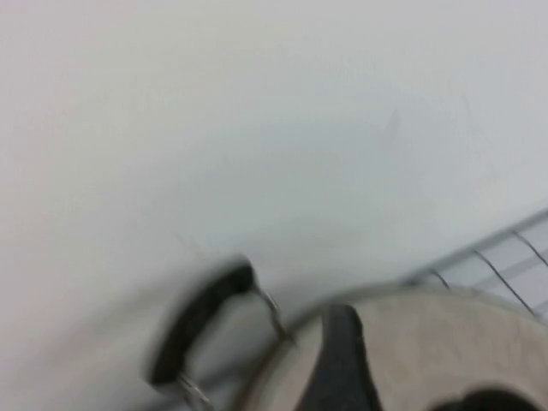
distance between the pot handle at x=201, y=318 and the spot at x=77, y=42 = 14.6 cm.
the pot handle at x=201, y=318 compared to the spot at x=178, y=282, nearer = The pot handle at x=201, y=318.
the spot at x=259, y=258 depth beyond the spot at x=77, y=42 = 15.0 cm.
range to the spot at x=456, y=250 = 48.4 cm.
